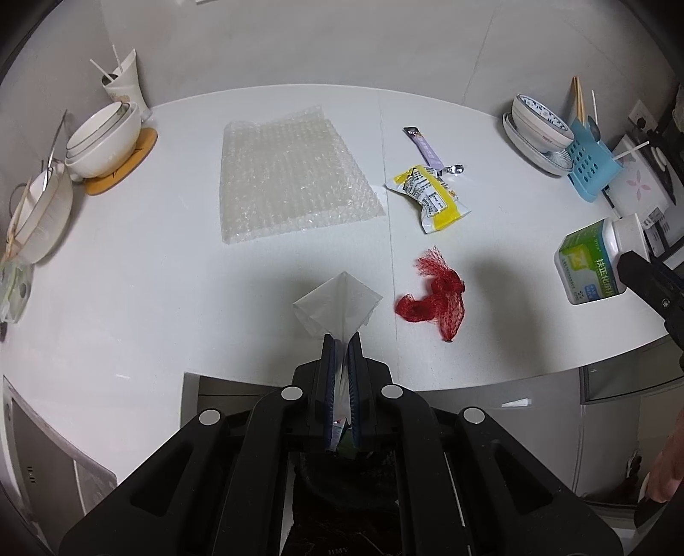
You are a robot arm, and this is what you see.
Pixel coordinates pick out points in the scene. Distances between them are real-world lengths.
the spot at pixel (302, 379) → the spot at pixel (460, 372) length:
20.0 cm
point-to-point distance the spot at pixel (259, 207)–the spot at pixel (114, 326):
23.3 cm
estimated depth of the spot at pixel (461, 90):
41.0 cm
the spot at pixel (114, 326) z-depth:
22.3 cm
the spot at pixel (169, 175) rearward offset from the spot at pixel (375, 414):
24.5 cm
